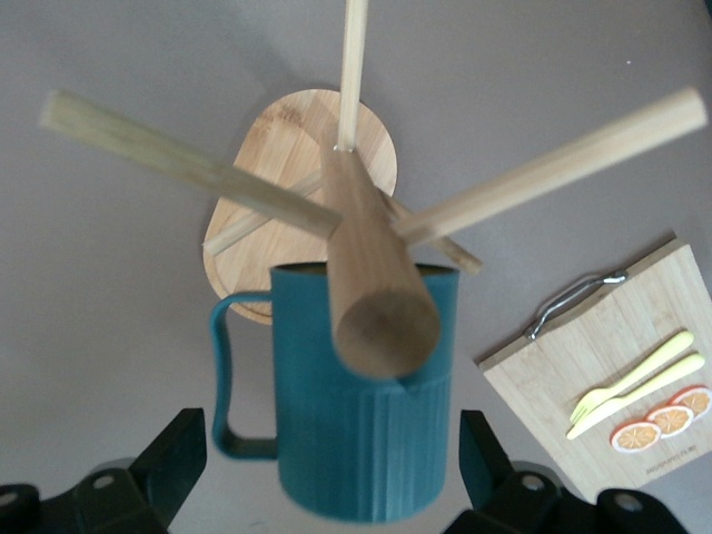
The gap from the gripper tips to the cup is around three centimetres.
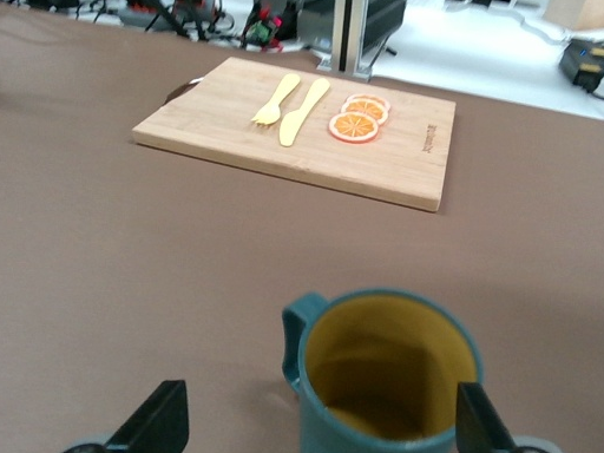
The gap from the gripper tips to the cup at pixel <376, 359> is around ten centimetres.
